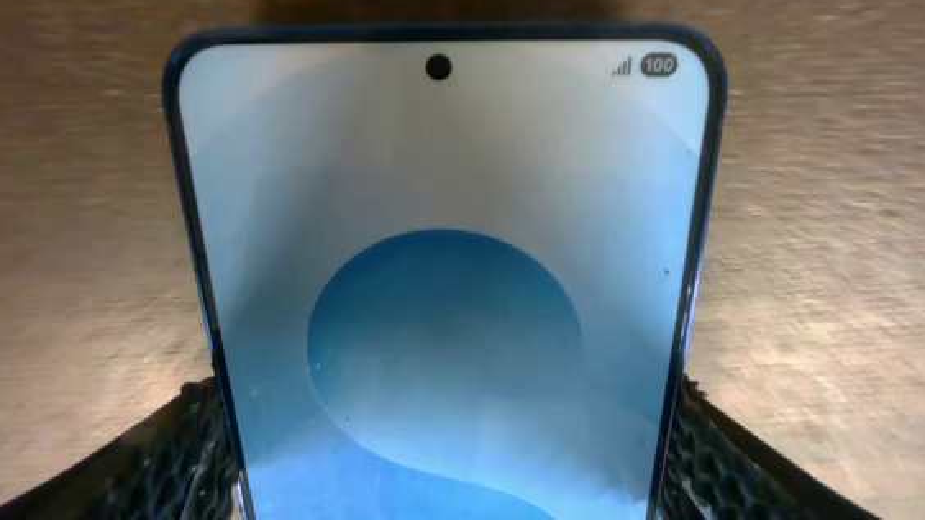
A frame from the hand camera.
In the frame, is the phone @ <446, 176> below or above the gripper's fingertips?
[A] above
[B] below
[A]

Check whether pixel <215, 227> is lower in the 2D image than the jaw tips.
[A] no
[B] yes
[A]

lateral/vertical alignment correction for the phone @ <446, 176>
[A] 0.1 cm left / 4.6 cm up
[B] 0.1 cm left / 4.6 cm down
[A]

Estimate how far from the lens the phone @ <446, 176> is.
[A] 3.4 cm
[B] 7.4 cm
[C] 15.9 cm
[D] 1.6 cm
[B]

